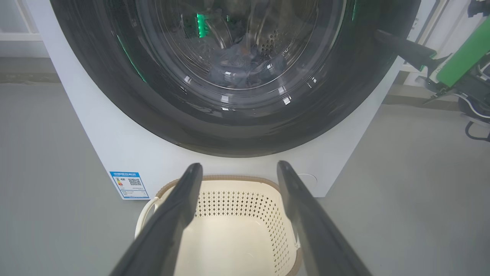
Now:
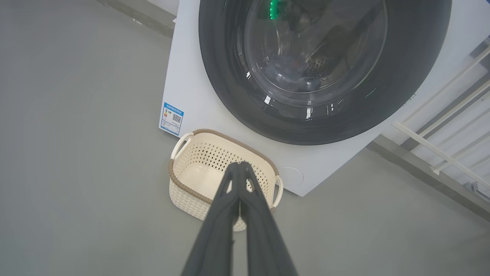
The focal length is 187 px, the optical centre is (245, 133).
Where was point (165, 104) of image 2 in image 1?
[112, 173]
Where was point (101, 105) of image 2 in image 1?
[45, 206]
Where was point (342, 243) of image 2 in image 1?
[394, 228]
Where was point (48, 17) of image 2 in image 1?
out of view
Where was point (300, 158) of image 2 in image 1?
[303, 159]
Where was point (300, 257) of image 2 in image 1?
out of view
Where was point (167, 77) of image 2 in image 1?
[92, 143]
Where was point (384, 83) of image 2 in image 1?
[372, 20]
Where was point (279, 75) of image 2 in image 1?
[228, 73]
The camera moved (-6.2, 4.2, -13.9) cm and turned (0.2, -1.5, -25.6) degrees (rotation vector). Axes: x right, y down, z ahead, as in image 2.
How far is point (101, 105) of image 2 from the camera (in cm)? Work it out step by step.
In image 1: (45, 206)
Lens distortion: too large to triangulate
Depth by eye ≈ 60.3 cm
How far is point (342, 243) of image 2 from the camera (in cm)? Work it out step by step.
In image 1: (394, 228)
Lens distortion: too large to triangulate
Depth by eye ≈ 62.1 cm
